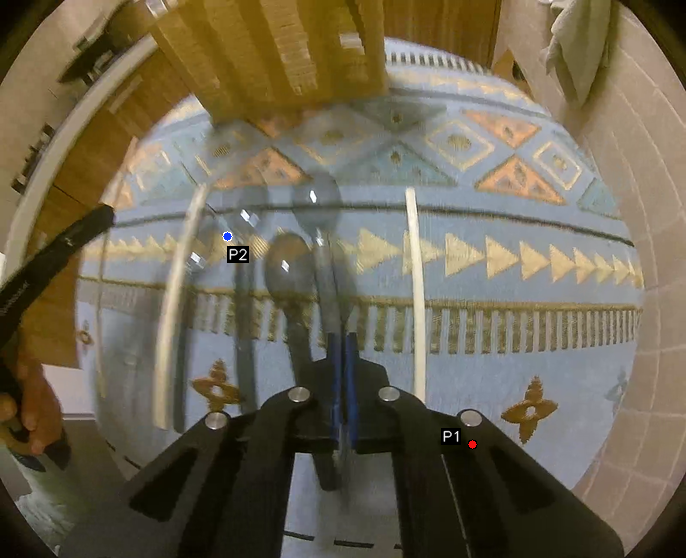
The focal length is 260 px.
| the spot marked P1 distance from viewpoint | 2.1 inches |
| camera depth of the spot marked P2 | 7.1 inches |
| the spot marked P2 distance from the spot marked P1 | 7.4 inches |
